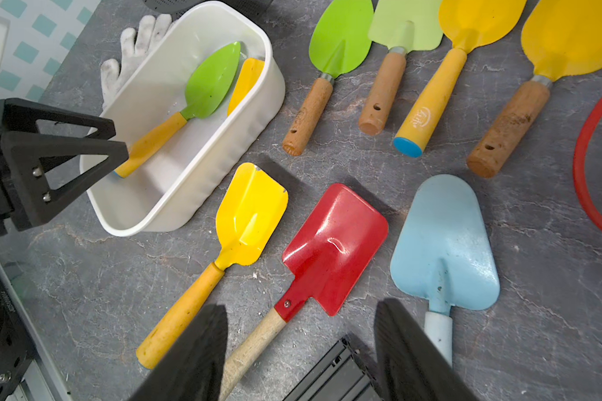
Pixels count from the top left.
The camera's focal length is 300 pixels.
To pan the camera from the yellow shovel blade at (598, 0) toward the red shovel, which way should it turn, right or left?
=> Left
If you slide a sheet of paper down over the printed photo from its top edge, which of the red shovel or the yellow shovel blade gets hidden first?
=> The yellow shovel blade
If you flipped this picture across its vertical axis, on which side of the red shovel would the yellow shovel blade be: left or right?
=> Left
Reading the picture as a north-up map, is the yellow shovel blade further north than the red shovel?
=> Yes
